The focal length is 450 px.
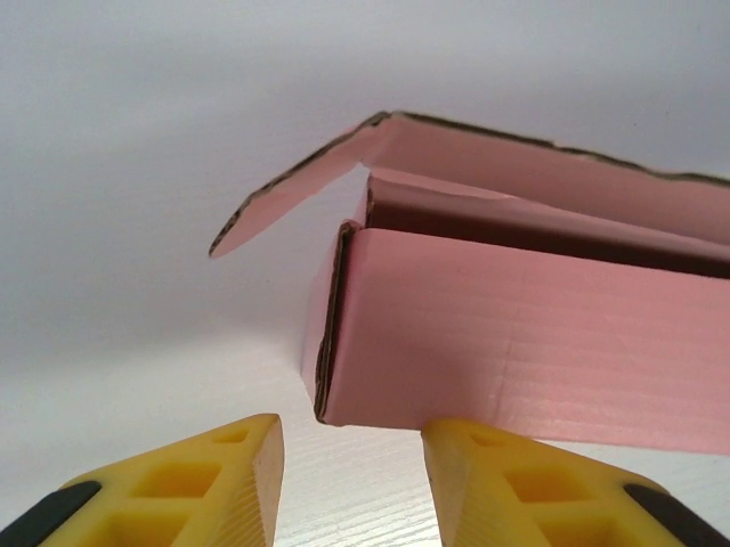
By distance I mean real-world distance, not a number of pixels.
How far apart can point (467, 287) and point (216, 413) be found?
123 millimetres

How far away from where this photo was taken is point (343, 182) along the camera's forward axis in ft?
0.624

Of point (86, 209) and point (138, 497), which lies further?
point (86, 209)

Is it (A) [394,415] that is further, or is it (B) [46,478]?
(B) [46,478]

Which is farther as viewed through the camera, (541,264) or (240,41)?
(240,41)

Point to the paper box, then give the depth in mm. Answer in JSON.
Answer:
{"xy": [525, 342], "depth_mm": 91}

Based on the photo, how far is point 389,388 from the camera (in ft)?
0.290

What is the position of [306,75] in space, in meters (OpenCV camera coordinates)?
(-0.024, -0.085, 0.192)

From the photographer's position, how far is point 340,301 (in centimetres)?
8.9

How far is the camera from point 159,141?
179mm

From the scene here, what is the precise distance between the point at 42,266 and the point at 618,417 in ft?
0.632

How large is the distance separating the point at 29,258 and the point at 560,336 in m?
0.183

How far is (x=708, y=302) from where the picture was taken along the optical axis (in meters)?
0.093

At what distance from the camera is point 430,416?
8.9 cm

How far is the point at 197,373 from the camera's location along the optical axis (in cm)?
17.1

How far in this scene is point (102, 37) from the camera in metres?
0.180

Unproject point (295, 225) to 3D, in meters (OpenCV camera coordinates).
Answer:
(-0.027, -0.020, 0.184)

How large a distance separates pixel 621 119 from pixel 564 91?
0.032 metres
